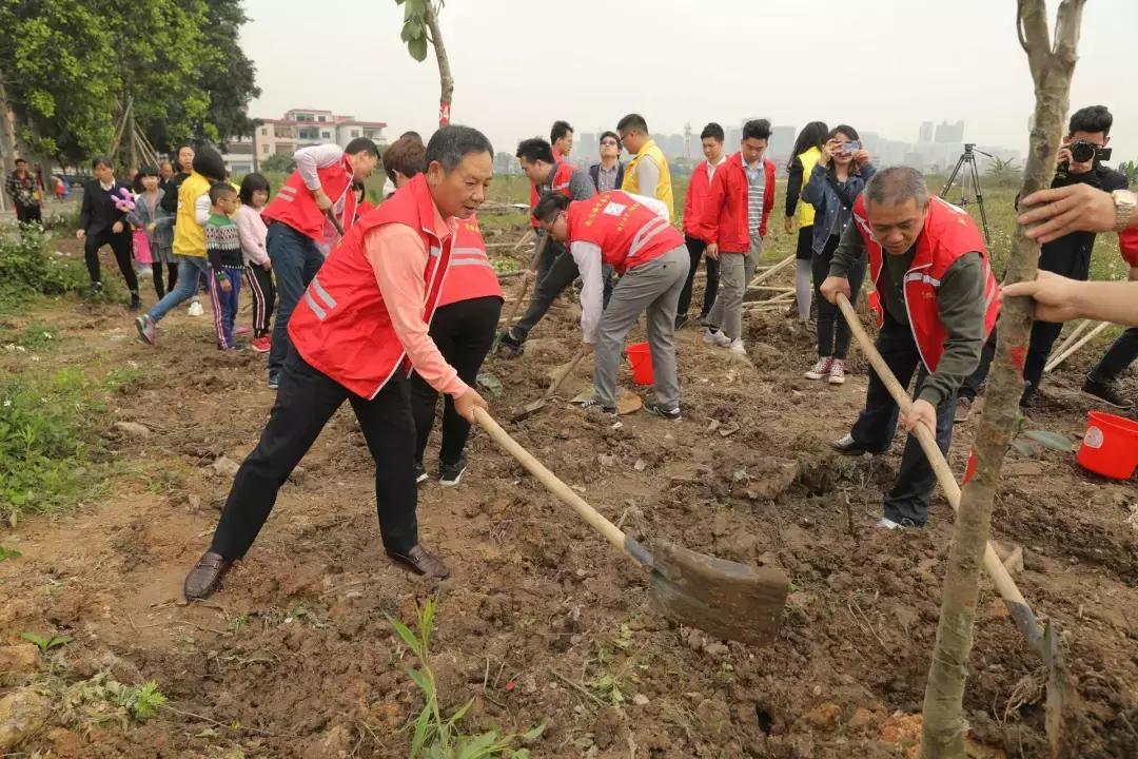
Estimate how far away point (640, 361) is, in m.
5.215
